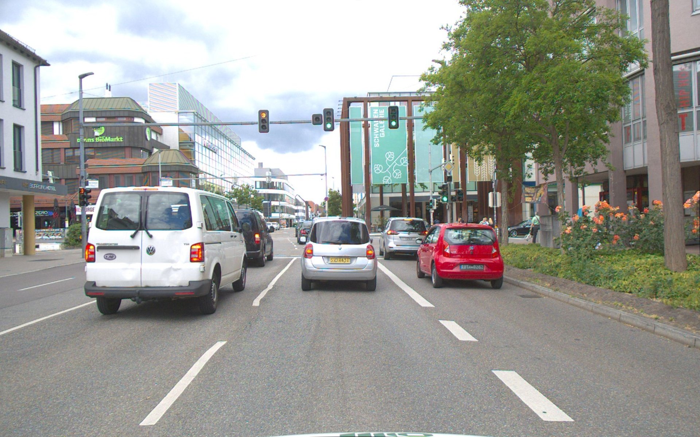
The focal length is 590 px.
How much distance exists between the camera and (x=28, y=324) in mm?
8869

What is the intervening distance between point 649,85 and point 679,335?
60.4 feet

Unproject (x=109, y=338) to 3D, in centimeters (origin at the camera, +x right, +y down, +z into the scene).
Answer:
(-322, 154, 768)

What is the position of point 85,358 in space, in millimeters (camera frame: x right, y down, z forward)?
(-2990, 1522, 6525)

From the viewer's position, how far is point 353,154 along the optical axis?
2291 inches

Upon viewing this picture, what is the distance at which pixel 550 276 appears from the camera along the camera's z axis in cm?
1374

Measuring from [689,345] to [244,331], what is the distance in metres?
5.67

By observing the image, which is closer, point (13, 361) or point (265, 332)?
point (13, 361)

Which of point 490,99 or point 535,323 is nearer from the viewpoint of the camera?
point 535,323

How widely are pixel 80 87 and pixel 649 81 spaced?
81.8ft

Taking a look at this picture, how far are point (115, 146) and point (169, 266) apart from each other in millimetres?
67399

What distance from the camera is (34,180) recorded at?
107ft

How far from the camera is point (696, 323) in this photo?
8006 mm

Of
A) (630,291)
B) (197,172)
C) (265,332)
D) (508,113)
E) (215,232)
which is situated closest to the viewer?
(265,332)

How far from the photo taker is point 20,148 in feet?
104

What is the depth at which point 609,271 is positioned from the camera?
39.3 ft

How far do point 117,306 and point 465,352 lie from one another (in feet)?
19.1

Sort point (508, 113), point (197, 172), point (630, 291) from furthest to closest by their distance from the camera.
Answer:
point (197, 172), point (508, 113), point (630, 291)

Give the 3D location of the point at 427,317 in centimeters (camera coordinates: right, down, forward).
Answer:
(113, 153, 922)

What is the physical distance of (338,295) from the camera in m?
12.2

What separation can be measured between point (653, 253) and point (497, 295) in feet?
12.7

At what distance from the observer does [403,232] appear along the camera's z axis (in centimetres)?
2321

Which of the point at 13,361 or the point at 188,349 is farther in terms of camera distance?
the point at 188,349
